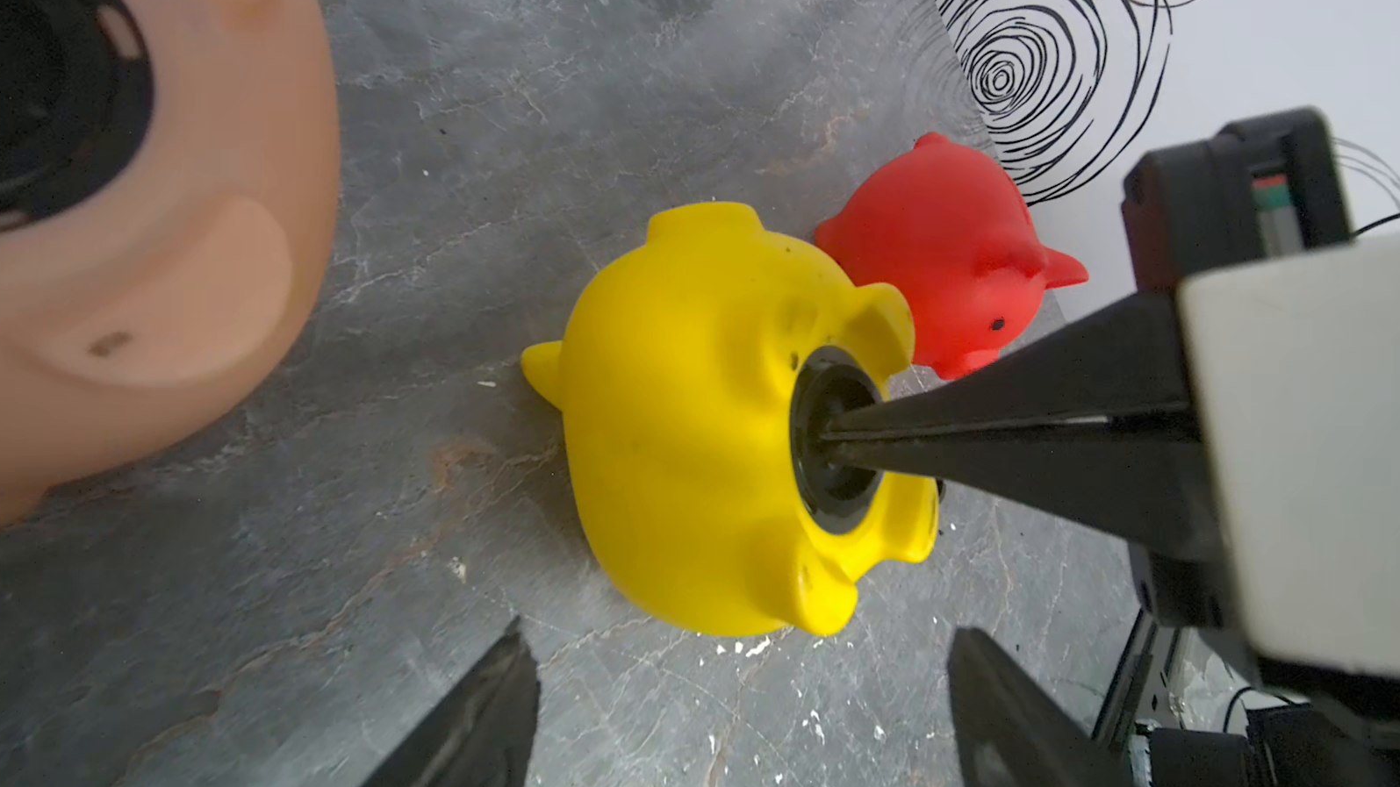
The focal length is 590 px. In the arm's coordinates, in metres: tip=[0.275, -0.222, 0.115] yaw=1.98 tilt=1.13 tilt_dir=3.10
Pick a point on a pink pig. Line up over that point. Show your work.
Pink pig: pixel (176, 196)
Where the gripper would land: (475, 648)
Error right in the image ≈ -0.087 m
Error up in the image ≈ 0.052 m
Image right, in the arm's axes = (cos(yaw), sin(yaw)) = (cos(1.98), sin(1.98)) = (-0.398, 0.917)
Image up, in the arm's axes = (-sin(yaw), cos(yaw)) = (-0.917, -0.398)
Move = error right * image right + error up * image up = -0.087 * (-0.398, 0.917) + 0.052 * (-0.917, -0.398) = (-0.013, -0.100) m
New position = tip + move = (0.275, -0.222) + (-0.013, -0.100) = (0.262, -0.322) m
Distance to move = sqrt((-0.013)^2 + (-0.100)^2) = 0.101 m
Lined up to begin with (within 0.02 m)? 0.101 >= 0.02, so no
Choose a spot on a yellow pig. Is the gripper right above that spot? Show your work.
Yellow pig: pixel (688, 421)
Where the gripper would land: (475, 648)
Error right in the image ≈ 0.007 m
Error up in the image ≈ 0.044 m
Image right, in the arm's axes = (cos(yaw), sin(yaw)) = (cos(1.98), sin(1.98)) = (-0.398, 0.917)
Image up, in the arm's axes = (-sin(yaw), cos(yaw)) = (-0.917, -0.398)
Move = error right * image right + error up * image up = 0.007 * (-0.398, 0.917) + 0.044 * (-0.917, -0.398) = (-0.043, -0.011) m
New position = tip + move = (0.275, -0.222) + (-0.043, -0.011) = (0.232, -0.233) m
Distance to move = sqrt((-0.043)^2 + (-0.011)^2) = 0.044 m
Lined up (within 0.02 m)? 0.044 >= 0.02, so no
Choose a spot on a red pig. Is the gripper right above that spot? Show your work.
Red pig: pixel (932, 250)
Where the gripper would land: (475, 648)
Error right in the image ≈ 0.162 m
Error up in the image ≈ 0.162 m
Image right, in the arm's axes = (cos(yaw), sin(yaw)) = (cos(1.98), sin(1.98)) = (-0.398, 0.917)
Image up, in the arm's axes = (-sin(yaw), cos(yaw)) = (-0.917, -0.398)
Move = error right * image right + error up * image up = 0.162 * (-0.398, 0.917) + 0.162 * (-0.917, -0.398) = (-0.213, 0.084) m
New position = tip + move = (0.275, -0.222) + (-0.213, 0.084) = (0.062, -0.138) m
Distance to move = sqrt((-0.213)^2 + 0.084^2) = 0.229 m
Lined up (within 0.02 m)? 0.229 >= 0.02, so no
